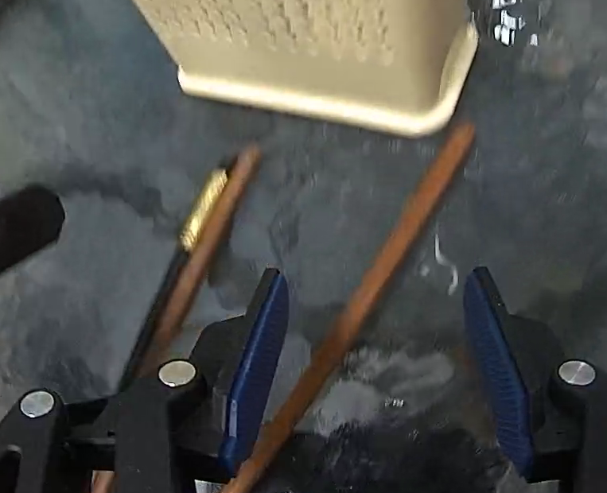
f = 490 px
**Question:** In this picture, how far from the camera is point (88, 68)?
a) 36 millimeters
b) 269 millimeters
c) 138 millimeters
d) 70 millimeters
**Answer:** b

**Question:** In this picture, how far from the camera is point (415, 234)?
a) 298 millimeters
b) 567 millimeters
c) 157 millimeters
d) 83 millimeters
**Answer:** c

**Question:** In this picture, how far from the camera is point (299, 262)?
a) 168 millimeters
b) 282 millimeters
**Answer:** a

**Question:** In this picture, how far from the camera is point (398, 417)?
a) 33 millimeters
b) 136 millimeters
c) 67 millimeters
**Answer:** b

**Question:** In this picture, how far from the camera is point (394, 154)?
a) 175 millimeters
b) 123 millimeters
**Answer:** a

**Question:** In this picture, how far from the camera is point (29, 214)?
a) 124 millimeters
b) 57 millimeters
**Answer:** a

